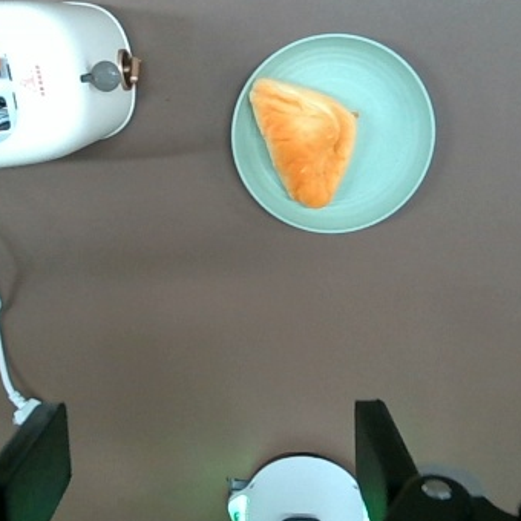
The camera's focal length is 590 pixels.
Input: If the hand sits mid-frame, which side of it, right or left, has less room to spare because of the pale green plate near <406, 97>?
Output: Right
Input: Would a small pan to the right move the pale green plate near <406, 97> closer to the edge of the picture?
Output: No
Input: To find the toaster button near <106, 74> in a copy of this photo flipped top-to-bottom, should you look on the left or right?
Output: Left
